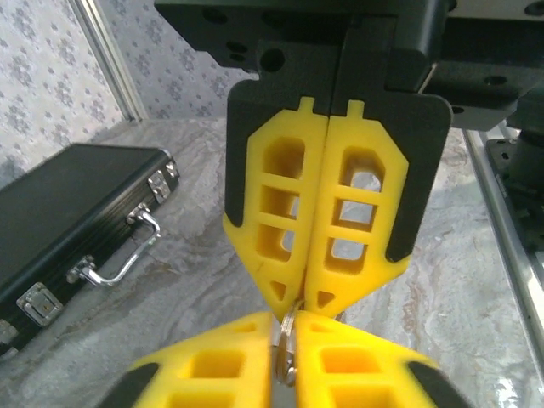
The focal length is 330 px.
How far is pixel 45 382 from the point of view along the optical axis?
29.2 centimetres

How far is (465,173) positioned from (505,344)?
0.231 m

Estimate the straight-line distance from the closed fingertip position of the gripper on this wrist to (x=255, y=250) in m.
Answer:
0.023

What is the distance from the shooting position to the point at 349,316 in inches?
11.56

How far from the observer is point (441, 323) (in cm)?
27.5

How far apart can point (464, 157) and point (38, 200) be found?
1.826ft

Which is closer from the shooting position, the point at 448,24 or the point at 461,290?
the point at 448,24

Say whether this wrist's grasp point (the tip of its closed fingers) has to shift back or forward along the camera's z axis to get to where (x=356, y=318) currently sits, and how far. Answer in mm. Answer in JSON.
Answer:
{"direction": "forward", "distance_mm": 198}

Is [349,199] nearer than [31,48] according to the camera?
Yes

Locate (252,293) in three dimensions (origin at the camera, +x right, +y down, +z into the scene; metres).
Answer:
(-0.023, 0.088, 0.331)

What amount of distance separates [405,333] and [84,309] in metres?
0.319

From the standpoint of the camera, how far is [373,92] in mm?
75

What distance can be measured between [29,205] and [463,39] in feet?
1.580

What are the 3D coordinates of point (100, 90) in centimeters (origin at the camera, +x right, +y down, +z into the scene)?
(-40.2, -26.1, 75.7)

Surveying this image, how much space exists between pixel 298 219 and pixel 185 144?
56.8 centimetres

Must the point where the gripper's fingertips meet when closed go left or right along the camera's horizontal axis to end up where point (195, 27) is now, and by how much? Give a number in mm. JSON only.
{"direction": "left", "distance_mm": 24}

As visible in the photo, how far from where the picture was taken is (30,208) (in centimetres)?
40.1

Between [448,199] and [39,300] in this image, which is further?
[448,199]

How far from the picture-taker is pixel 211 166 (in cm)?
53.9

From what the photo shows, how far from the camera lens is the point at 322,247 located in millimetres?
88

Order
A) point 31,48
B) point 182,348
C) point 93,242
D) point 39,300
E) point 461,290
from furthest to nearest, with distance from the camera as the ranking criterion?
1. point 31,48
2. point 93,242
3. point 39,300
4. point 461,290
5. point 182,348

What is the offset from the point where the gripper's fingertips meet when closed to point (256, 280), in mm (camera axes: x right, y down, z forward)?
(-7, -13, 5)

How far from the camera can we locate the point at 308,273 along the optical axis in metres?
0.092

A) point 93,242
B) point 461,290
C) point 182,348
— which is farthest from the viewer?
point 93,242

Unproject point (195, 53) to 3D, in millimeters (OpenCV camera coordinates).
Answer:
(-174, -322, 710)

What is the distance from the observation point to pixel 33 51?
610mm
